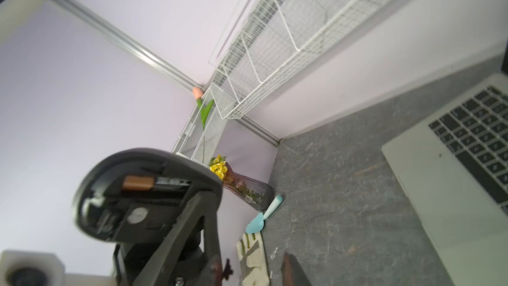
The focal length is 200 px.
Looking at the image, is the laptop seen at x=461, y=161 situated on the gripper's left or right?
right
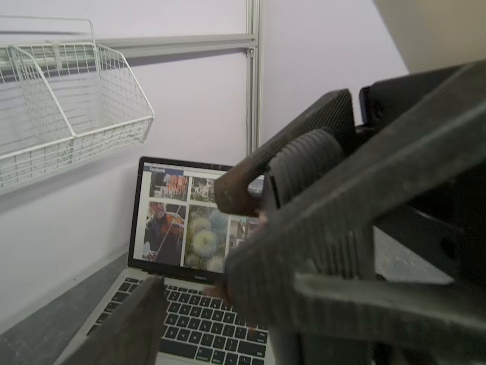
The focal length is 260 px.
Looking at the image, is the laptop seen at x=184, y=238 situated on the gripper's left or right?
left
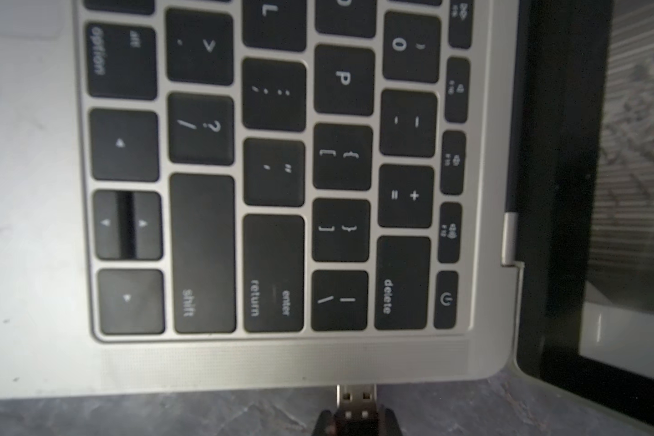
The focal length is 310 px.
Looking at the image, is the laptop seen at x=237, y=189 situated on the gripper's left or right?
left
